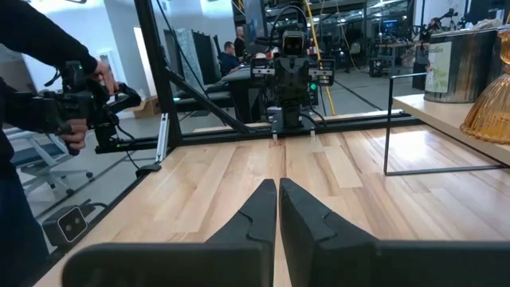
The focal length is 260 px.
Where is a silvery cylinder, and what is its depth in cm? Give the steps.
Location: (460, 48)
Endpoints: (455, 102), (464, 31)
Size in pixels = √((464 - 455)² + (102 - 31)²) = 72 px
Real size ≈ 9.0 cm
Distance from the camera = focal length · real size / size in pixels = 260 · 9.0 / 72 = 32.5 cm
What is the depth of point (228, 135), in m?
0.781
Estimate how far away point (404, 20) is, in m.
4.490
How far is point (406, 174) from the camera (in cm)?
47.4
